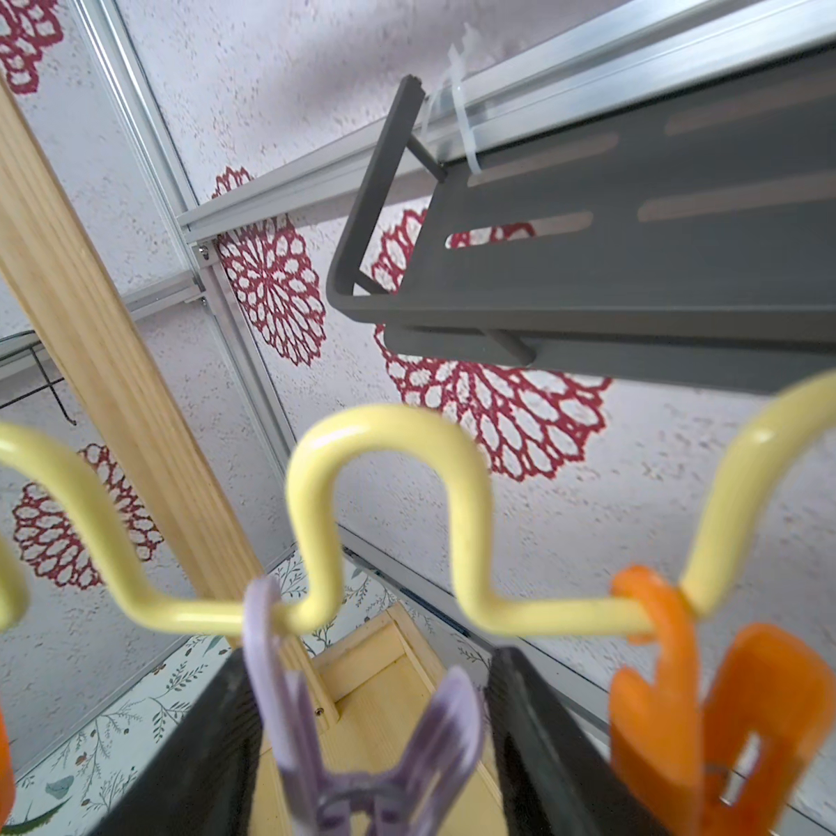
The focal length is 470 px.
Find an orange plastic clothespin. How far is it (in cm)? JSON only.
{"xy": [667, 756], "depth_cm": 6.9}
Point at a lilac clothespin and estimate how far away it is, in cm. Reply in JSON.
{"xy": [439, 759], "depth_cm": 8.5}
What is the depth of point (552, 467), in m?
0.343
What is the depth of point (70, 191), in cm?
50.9
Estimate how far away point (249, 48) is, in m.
0.365
